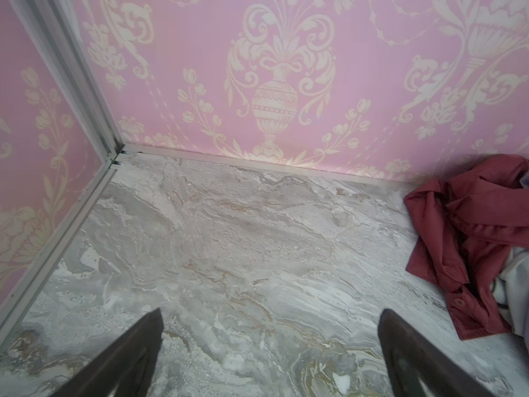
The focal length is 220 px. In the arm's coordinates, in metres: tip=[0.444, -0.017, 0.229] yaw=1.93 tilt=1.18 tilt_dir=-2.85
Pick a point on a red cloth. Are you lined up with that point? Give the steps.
Red cloth: at (476, 215)
Where the gripper would land if lowered straight down: (241, 371)
Offset right in the image ≈ 0.337 m
Offset up in the image ≈ 0.170 m
Image right, in the arm's axes = (cos(yaw), sin(yaw)) = (cos(1.93), sin(1.93)) = (-0.352, 0.936)
Image up, in the arm's axes = (-sin(yaw), cos(yaw)) = (-0.936, -0.352)
Move = offset right * image right + offset up * image up = 0.337 * (-0.352, 0.936) + 0.170 * (-0.936, -0.352) = (-0.278, 0.256) m
Goal = tip + move = (0.444, -0.017) + (-0.278, 0.256) = (0.166, 0.239) m
Distance to move = sqrt((-0.278)^2 + 0.256^2) = 0.378 m
Lined up (within 0.02 m)? 0.378 >= 0.02, so no
